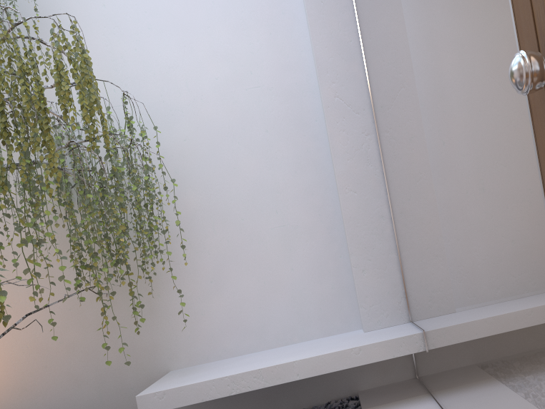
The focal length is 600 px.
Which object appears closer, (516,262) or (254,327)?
(516,262)

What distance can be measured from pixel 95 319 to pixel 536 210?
3239mm

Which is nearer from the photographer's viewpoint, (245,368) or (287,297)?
(245,368)

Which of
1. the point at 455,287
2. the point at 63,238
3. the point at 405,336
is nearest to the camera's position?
the point at 455,287

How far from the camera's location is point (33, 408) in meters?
3.91

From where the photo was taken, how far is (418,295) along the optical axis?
10.1ft

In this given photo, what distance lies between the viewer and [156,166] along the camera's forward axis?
13.1ft

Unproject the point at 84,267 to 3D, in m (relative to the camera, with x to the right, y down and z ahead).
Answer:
(-0.91, 0.33, 3.42)

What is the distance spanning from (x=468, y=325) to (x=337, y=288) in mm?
1877

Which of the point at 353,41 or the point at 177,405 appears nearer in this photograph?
the point at 177,405

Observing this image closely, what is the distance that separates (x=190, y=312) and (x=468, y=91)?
2717 millimetres

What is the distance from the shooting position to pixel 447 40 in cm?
168

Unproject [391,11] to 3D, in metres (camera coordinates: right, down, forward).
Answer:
(0.47, -0.80, 2.52)

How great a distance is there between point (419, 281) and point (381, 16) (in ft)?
4.19

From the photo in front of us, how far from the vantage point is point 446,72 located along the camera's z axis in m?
1.74

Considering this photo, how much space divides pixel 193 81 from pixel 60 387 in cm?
195

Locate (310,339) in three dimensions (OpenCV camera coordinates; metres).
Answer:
(0.24, 0.84, 3.81)

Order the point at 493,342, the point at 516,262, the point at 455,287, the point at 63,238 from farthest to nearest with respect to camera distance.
the point at 63,238, the point at 455,287, the point at 493,342, the point at 516,262

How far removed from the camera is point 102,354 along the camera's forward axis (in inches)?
154

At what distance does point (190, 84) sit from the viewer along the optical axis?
4.02 metres

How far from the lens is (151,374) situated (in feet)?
12.7

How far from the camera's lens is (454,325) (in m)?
2.22

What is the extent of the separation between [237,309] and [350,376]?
0.82 m
